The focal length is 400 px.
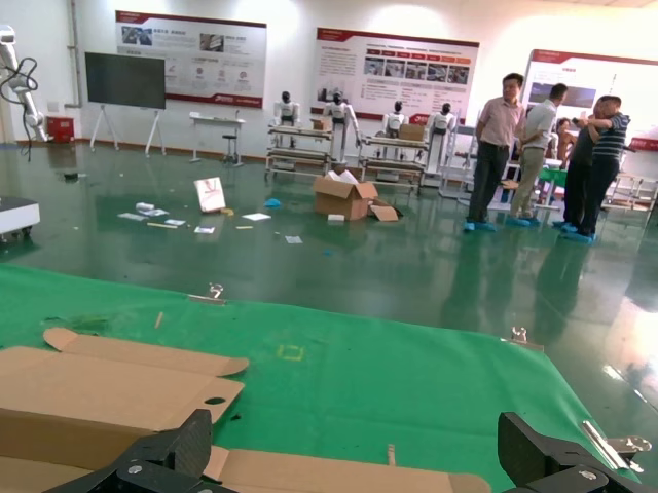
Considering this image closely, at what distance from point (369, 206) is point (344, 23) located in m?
2.979

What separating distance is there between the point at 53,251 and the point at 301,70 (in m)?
4.354

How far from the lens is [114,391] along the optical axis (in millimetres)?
464

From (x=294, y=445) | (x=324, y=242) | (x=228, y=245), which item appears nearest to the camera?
(x=294, y=445)

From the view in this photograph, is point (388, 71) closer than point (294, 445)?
No

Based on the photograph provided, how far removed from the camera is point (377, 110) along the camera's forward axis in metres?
6.008

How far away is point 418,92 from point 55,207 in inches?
189.11

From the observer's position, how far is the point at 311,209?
15.569ft

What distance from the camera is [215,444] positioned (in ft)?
1.465

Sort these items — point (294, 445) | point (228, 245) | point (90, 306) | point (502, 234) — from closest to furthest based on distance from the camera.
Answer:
point (294, 445) < point (90, 306) < point (228, 245) < point (502, 234)

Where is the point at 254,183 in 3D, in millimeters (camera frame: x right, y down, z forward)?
(-1057, -908, 5555)

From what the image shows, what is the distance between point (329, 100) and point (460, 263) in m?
3.648

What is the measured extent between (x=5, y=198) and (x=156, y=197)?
171.6 centimetres

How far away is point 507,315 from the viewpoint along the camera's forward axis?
2.611 meters

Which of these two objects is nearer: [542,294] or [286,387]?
[286,387]

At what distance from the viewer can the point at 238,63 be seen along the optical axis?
19.513ft

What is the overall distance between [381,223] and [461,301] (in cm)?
183.5

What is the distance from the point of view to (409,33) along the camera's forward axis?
5624 mm

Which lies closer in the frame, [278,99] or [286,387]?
[286,387]

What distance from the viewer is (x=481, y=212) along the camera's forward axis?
4326mm

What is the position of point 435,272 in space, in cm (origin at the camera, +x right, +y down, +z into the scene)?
(83.7, 18.9, 324.1)

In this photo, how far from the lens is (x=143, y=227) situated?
11.657 ft

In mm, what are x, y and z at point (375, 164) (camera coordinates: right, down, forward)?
(666, -1262, 6030)
